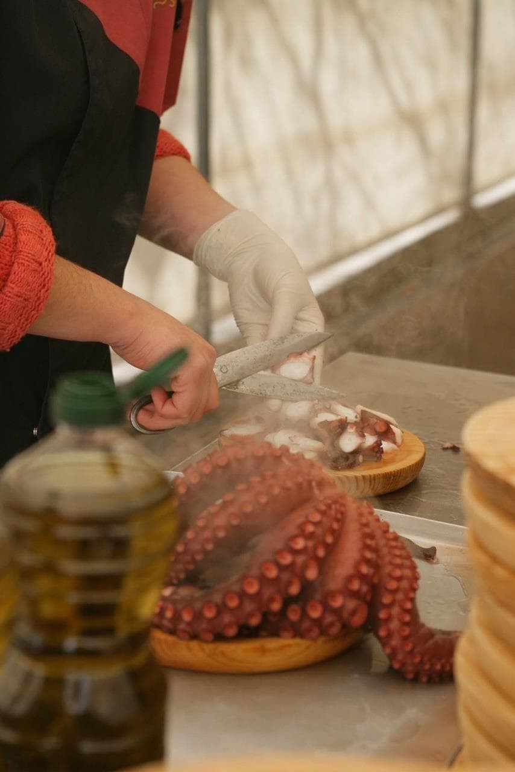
Question: 0.12 ft of clearance, enough for the white latex glove? True or false?
Answer: false

Question: What's the as-the-crow-flies distance from the green bottle cap near (104, 394) to the white latex glove near (259, 278)? (in feet) A rough figure will do.
Answer: 3 ft

Question: Between the scissors and the white latex glove, which is further from where the shot was taken?
Answer: the white latex glove

